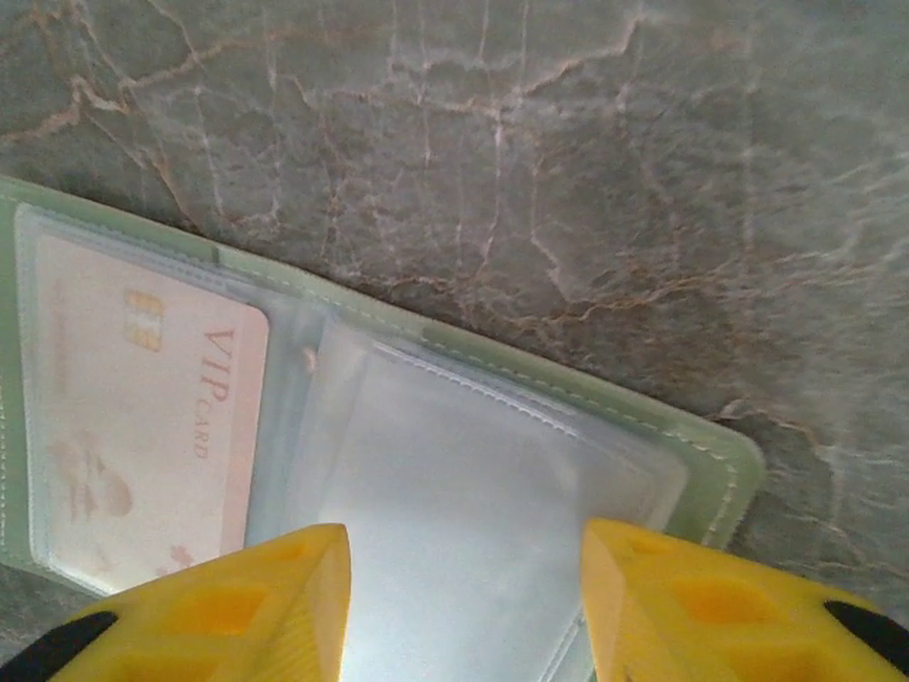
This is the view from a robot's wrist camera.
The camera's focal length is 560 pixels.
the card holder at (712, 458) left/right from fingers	41 mm to the right
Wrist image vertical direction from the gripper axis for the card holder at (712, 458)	Up
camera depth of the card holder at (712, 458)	90 mm
